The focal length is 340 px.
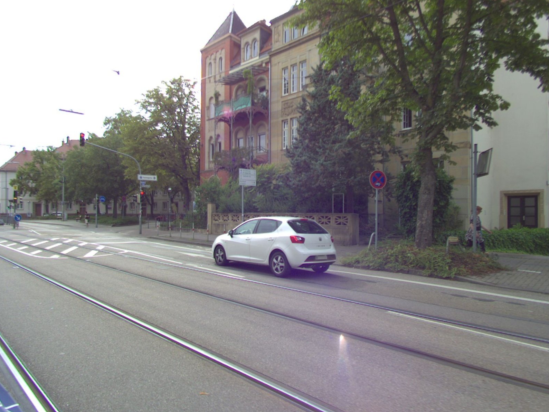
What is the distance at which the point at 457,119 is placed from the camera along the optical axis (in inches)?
369

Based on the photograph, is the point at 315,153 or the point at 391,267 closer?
the point at 391,267

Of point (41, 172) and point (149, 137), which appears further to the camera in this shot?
point (41, 172)

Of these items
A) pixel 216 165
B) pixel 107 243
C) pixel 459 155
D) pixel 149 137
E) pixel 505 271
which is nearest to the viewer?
pixel 505 271

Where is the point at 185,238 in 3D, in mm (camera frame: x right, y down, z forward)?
(-5378, 1880, 20462)

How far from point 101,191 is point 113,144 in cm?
609

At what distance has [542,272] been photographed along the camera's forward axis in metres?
9.10

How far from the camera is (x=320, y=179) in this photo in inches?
588

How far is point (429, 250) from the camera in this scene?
9.88 metres

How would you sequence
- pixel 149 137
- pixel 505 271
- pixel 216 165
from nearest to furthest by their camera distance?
pixel 505 271 < pixel 216 165 < pixel 149 137

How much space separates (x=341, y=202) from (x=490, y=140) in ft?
34.7

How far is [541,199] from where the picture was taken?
21.0m

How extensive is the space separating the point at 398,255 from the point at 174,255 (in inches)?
296

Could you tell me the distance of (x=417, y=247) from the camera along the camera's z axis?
406 inches

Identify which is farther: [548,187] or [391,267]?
[548,187]

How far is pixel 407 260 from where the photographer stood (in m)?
9.99

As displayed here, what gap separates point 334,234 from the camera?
7.91 metres

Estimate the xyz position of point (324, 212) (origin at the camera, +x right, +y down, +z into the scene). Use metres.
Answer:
(2.41, 0.31, 16.84)

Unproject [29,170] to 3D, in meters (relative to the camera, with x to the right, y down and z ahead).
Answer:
(-49.32, -6.93, 67.00)

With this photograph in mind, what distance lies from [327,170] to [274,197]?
6.09 metres

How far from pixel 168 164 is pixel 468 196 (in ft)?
85.3

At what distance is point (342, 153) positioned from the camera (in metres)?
14.0

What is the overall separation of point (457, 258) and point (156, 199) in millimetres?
70664
